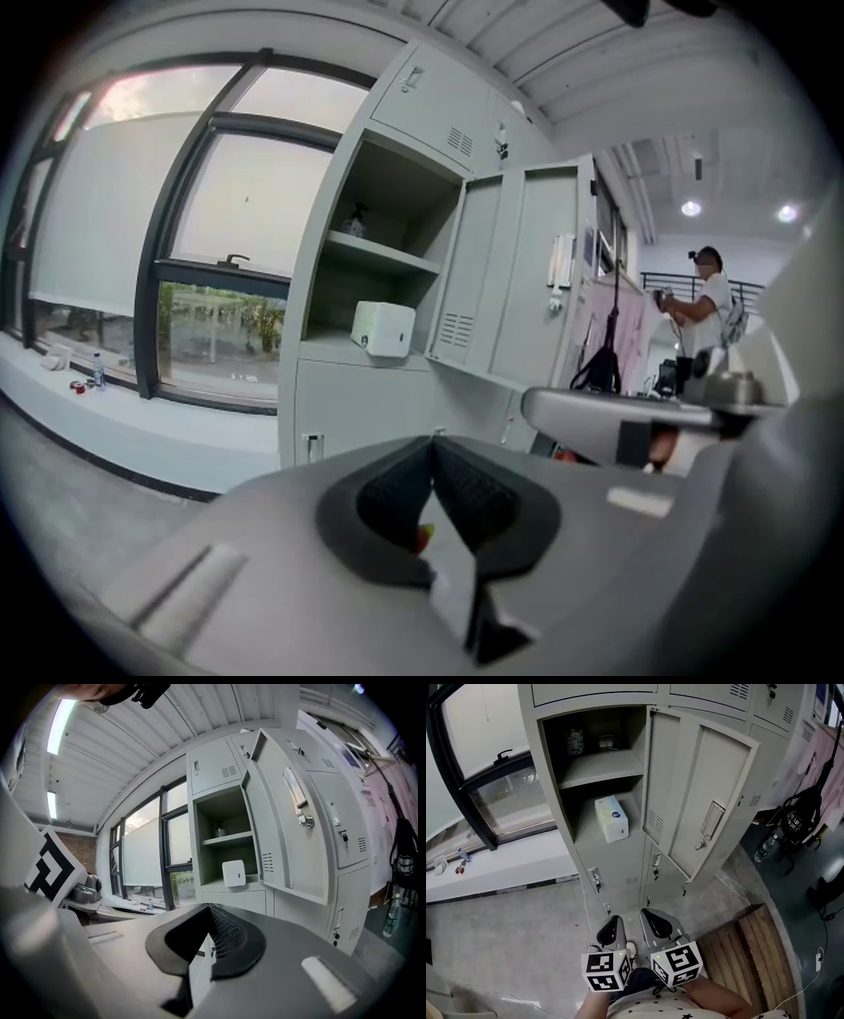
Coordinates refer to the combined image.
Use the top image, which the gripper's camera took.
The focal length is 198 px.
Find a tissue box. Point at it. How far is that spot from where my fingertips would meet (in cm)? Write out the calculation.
Where the fingertips would meet: pixel (437, 429), depth: about 11.0 cm
Tissue box: pixel (384, 329), depth: about 33.2 cm
Forward = object depth - fingertip depth = 33.2 - 11.0 = 22.2 cm
Right of the fingertips: about -7.5 cm
Down from the fingertips: about -6.8 cm
Straight-line distance = sqrt(forward^2 + right^2 + down^2) = sqrt(22.2^2 + (-7.5)^2 + (-6.8)^2) = 24.4 cm
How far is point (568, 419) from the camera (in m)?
0.070
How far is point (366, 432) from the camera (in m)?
0.370
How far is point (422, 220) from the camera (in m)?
0.594
